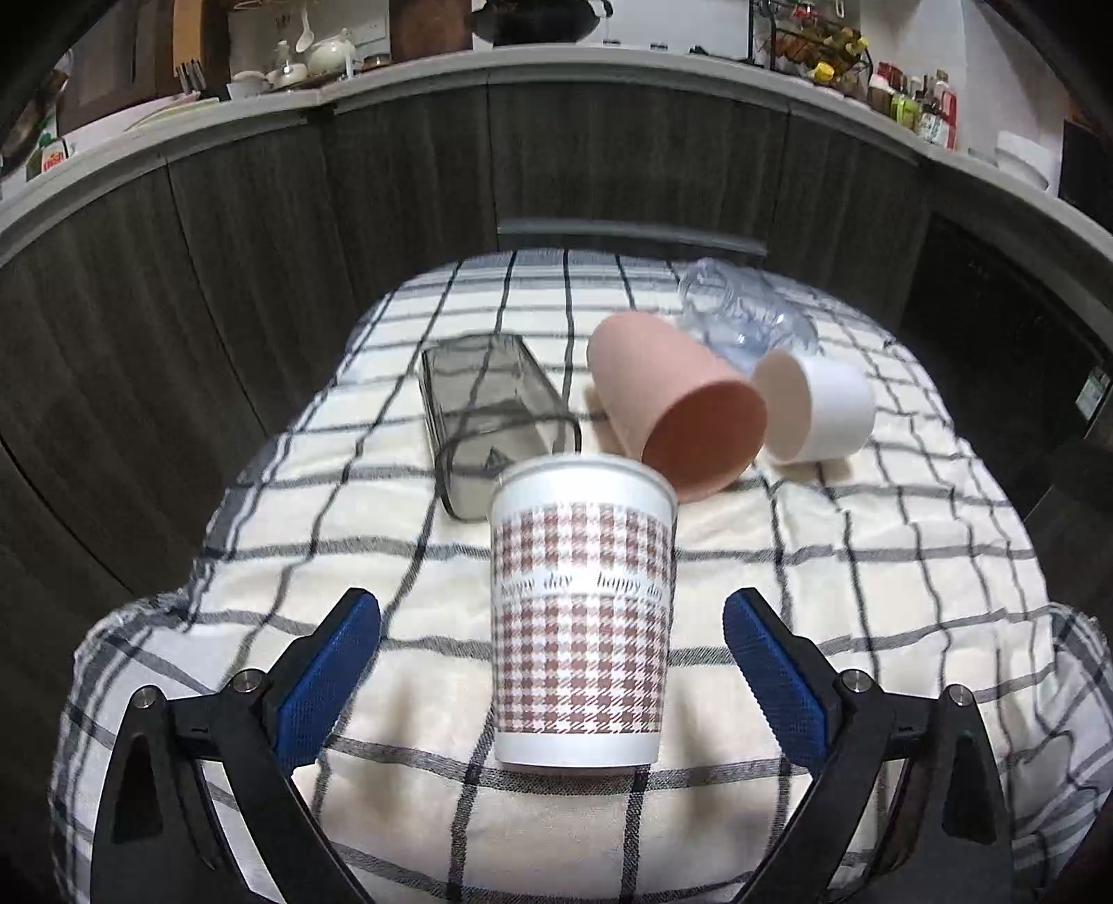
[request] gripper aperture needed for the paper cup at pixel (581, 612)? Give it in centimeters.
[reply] 5.6
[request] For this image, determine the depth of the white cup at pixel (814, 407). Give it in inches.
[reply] 7.5
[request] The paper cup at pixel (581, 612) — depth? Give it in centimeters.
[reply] 11.4
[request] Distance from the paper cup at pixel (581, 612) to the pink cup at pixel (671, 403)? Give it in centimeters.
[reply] 9.8
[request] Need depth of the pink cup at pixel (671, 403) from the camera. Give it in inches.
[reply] 6.8
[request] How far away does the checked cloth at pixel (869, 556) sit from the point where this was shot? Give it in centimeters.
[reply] 18.5
